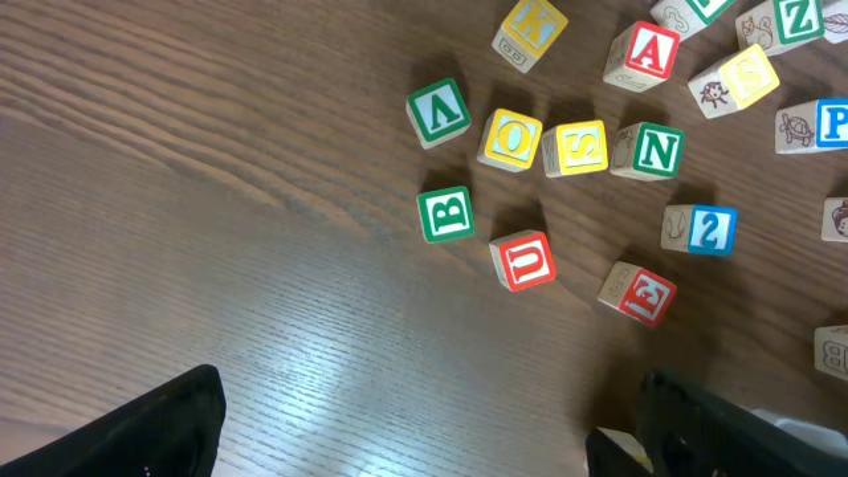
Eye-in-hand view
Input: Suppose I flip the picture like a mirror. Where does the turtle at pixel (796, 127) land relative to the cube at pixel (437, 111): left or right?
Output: left
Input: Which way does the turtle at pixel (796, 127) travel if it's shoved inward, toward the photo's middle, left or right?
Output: left
